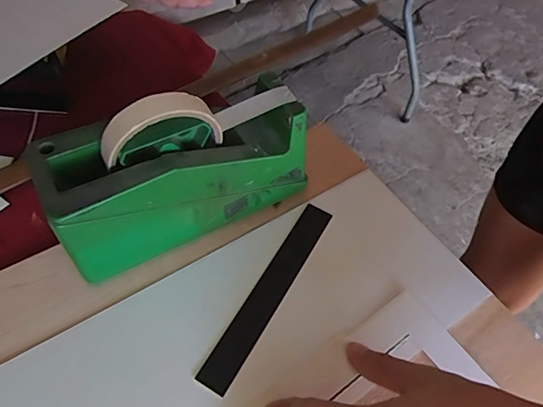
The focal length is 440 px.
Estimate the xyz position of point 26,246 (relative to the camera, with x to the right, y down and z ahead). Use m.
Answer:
(-0.201, 0.036, 0.364)

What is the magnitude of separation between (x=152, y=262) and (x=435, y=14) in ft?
6.662

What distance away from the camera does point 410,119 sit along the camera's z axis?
1549 millimetres

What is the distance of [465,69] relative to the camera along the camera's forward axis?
1781 millimetres

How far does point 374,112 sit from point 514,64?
70.9 cm

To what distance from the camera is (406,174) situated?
141.4 cm

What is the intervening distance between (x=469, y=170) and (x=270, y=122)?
1271 mm

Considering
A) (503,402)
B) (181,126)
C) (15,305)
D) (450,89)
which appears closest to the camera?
(503,402)

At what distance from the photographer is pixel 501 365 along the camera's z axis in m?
0.328

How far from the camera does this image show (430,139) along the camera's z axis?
4.969ft

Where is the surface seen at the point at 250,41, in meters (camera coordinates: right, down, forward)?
(-0.090, -0.685, 1.866)

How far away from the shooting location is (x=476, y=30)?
6.429 feet

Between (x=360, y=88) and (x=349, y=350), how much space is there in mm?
1468

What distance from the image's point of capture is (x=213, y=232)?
0.374 m

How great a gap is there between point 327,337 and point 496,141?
1458 mm

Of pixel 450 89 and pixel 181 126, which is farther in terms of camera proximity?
pixel 450 89

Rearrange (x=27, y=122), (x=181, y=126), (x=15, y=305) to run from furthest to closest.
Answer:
(x=27, y=122) > (x=15, y=305) > (x=181, y=126)

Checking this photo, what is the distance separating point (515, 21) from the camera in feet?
6.765

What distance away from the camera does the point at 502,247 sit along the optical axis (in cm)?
57.4

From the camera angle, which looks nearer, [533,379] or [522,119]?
[533,379]

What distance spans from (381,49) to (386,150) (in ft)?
1.935

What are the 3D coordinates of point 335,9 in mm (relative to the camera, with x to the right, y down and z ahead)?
(276, -831, 1901)

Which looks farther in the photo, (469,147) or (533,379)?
(469,147)
